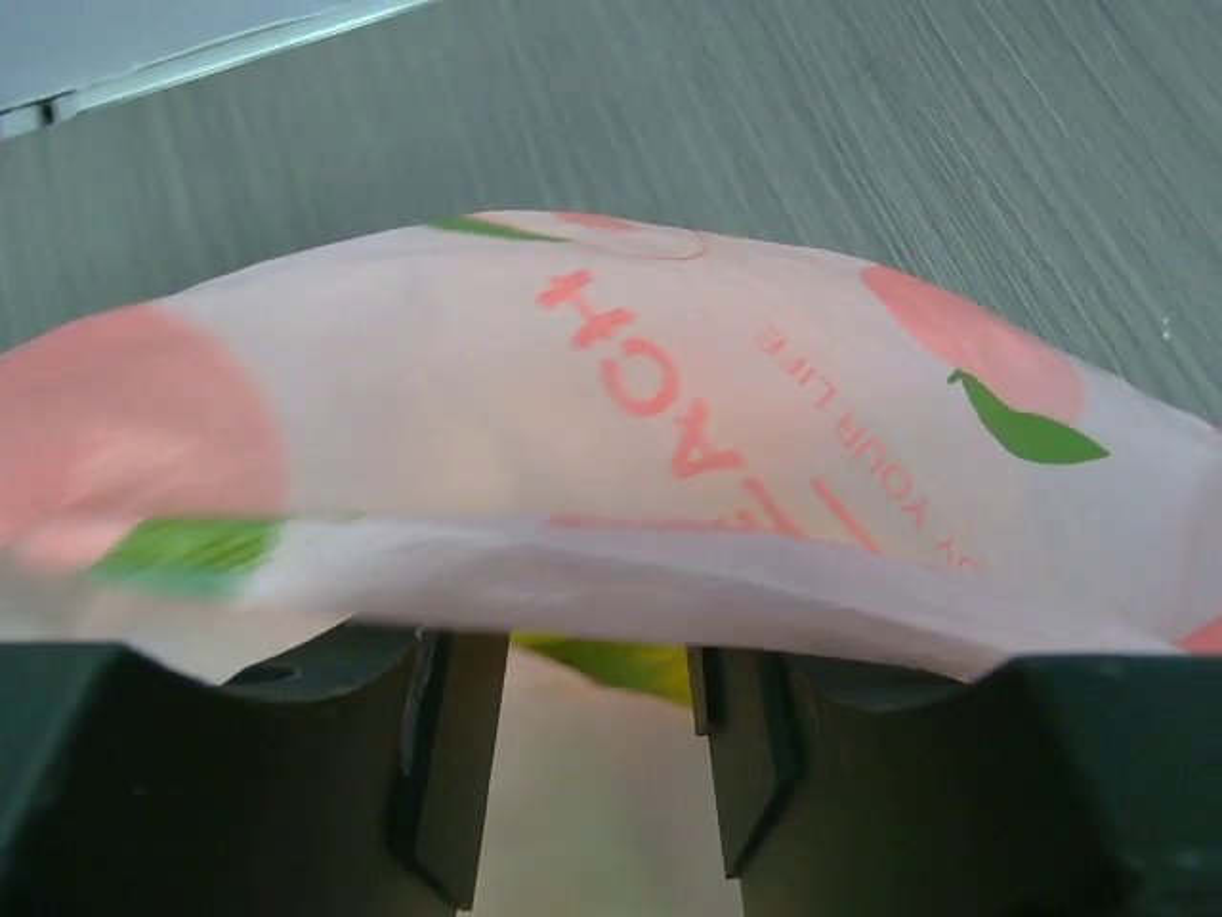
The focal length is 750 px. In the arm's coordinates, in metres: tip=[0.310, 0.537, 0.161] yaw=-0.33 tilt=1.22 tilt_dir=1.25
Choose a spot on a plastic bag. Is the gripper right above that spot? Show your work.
Plastic bag: pixel (579, 425)
Going straight down, the gripper lands at: (611, 628)
Gap right in the image: about -0.002 m
Gap up in the image: about 0.013 m
Image right, in the arm's axes = (cos(yaw), sin(yaw)) = (cos(-0.33), sin(-0.33)) = (0.946, -0.324)
Image up, in the arm's axes = (-sin(yaw), cos(yaw)) = (0.324, 0.946)
Move = gap right * image right + gap up * image up = -0.002 * (0.946, -0.324) + 0.013 * (0.324, 0.946) = (0.002, 0.013) m
Target = tip + move = (0.310, 0.537) + (0.002, 0.013) = (0.312, 0.550) m
Length of the move = sqrt(0.002^2 + 0.013^2) = 0.013 m
Lined up (within 0.02 m)? 0.013 < 0.02, so yes
